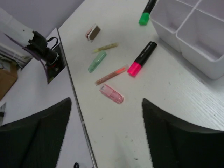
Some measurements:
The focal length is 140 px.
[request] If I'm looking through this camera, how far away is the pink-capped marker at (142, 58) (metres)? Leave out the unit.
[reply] 0.354
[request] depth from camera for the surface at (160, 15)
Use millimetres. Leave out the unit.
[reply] 326
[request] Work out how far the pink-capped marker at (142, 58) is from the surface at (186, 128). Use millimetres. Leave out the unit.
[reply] 302
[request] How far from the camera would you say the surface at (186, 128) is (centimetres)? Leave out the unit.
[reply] 7.0
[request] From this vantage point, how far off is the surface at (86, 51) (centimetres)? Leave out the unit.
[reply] 54.0
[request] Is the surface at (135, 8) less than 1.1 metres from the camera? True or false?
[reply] true
